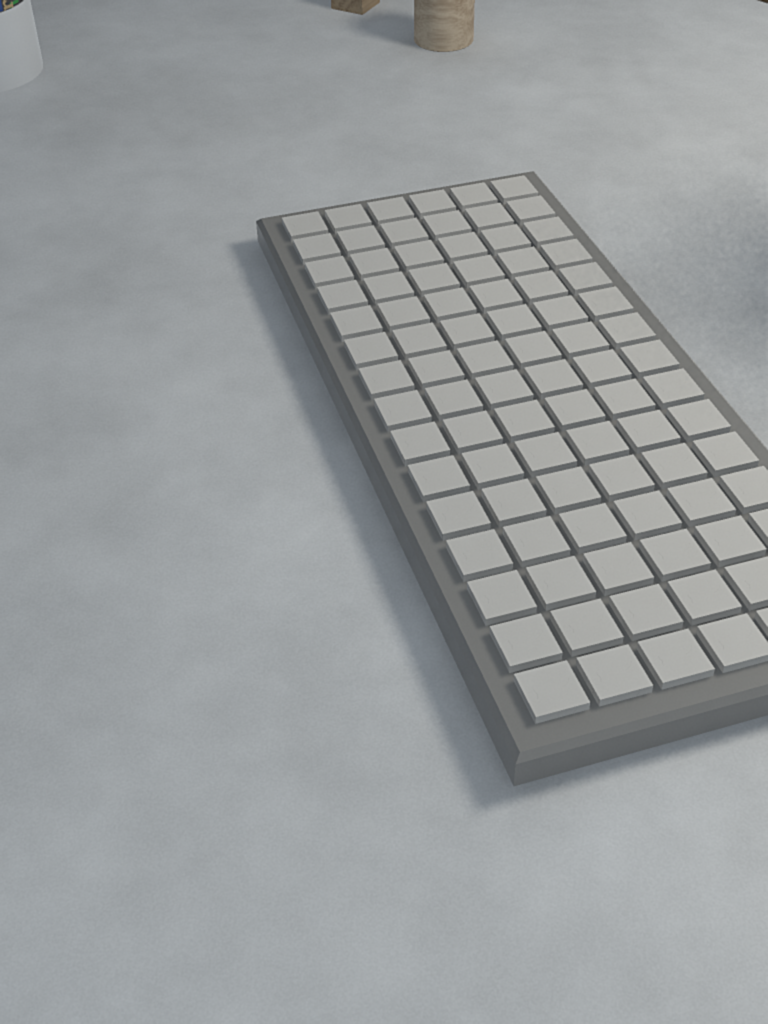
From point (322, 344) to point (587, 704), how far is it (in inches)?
7.57

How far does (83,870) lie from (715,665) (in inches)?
7.18

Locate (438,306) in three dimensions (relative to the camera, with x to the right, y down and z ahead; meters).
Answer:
(0.021, -0.079, 0.498)

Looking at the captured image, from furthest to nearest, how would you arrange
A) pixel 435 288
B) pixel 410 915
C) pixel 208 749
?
pixel 435 288 → pixel 208 749 → pixel 410 915

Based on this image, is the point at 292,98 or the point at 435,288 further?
the point at 292,98

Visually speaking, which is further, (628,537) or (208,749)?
(628,537)

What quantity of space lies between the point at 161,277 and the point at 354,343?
11.3 cm

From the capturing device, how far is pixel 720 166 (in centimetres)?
61.0

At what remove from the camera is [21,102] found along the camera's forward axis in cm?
67.5

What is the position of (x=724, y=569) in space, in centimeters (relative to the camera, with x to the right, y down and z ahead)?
(10.3, 1.7, 39.1)

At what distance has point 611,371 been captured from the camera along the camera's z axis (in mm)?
465

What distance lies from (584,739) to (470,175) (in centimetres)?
34.0

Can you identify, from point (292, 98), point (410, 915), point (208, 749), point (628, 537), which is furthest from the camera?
point (292, 98)

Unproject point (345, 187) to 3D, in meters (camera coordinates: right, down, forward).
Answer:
(-0.018, -0.151, 0.602)

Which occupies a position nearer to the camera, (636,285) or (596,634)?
(596,634)

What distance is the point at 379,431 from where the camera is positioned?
0.45 metres

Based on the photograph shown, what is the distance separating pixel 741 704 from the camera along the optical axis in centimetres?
36.0

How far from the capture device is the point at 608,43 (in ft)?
2.35

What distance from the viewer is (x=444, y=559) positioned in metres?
0.40

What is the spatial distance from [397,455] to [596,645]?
4.13 inches

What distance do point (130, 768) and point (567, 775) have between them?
0.12 meters

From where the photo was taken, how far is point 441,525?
40.7cm

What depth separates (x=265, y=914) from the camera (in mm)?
327
